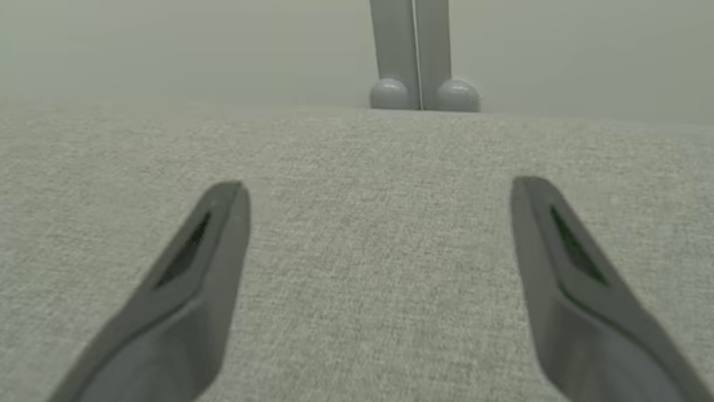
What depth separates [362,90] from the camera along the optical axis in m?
0.643

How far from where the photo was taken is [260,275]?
20.7cm

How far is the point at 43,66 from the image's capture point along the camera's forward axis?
0.761 m

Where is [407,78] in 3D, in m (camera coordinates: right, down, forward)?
(0.048, -0.117, 0.620)

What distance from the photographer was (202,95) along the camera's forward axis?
702mm

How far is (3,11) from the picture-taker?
733 mm

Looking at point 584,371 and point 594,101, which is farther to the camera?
point 594,101

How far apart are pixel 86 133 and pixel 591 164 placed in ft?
0.763

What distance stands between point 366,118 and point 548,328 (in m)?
0.234

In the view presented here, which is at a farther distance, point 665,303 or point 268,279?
point 268,279

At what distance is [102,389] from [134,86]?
71.2cm

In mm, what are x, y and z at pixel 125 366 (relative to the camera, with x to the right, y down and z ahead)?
(-26, 18, 75)

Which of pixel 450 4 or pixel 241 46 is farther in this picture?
pixel 241 46

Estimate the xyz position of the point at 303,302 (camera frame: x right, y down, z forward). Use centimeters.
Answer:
(-1.6, 2.9, 19.5)

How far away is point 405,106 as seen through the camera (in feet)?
2.075

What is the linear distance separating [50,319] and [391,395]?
4.25 inches

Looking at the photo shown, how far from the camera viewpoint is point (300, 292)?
19.8 cm

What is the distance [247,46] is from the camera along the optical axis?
2.151ft

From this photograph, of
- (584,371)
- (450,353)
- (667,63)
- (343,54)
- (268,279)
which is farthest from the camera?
(343,54)

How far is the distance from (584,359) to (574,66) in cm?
52.1

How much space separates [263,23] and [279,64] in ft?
0.147

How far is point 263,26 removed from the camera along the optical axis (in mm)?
636

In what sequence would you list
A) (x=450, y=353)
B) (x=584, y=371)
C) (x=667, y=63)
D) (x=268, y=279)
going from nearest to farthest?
(x=584, y=371)
(x=450, y=353)
(x=268, y=279)
(x=667, y=63)
